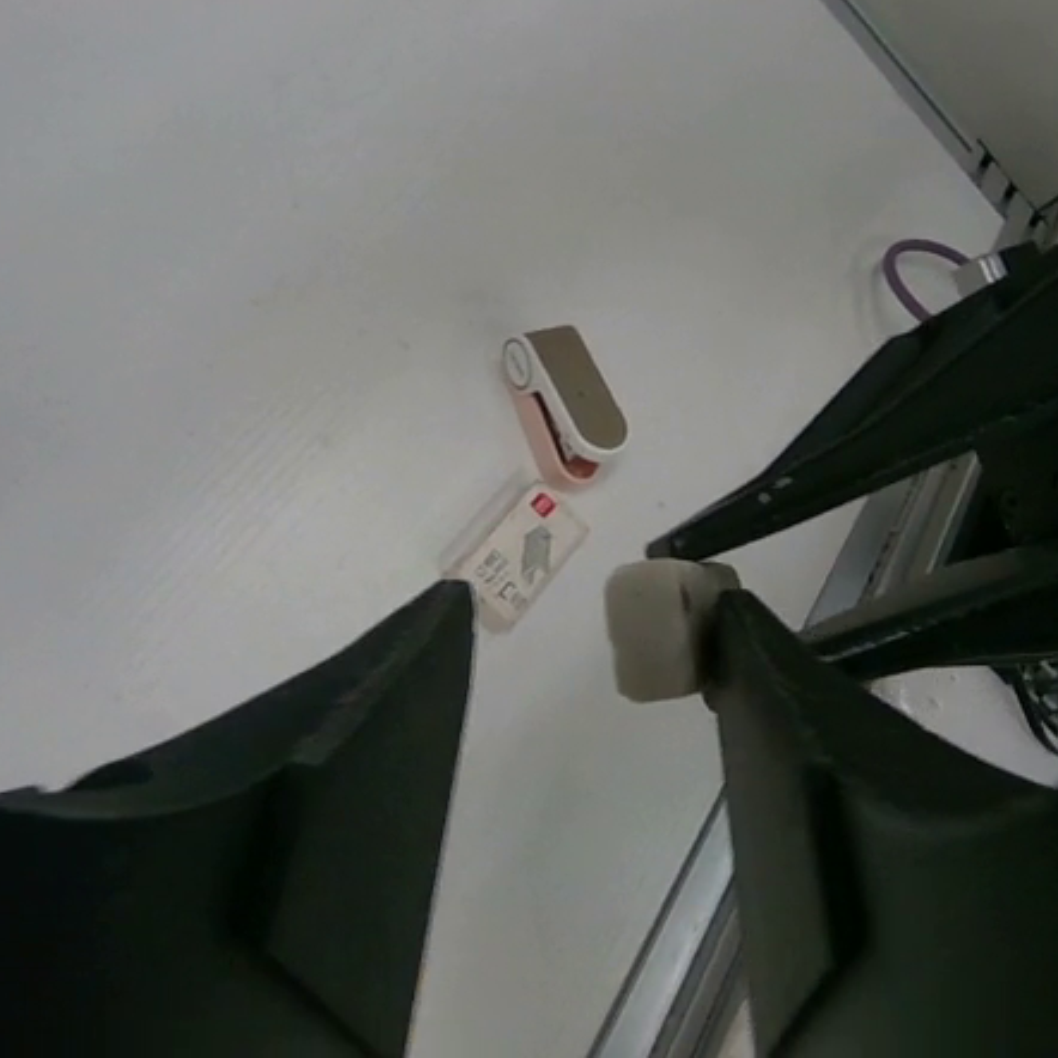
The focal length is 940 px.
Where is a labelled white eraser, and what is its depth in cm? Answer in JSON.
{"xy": [539, 532], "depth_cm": 36.4}
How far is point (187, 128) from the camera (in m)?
0.35
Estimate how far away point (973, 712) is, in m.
0.49
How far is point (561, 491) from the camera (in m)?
0.39
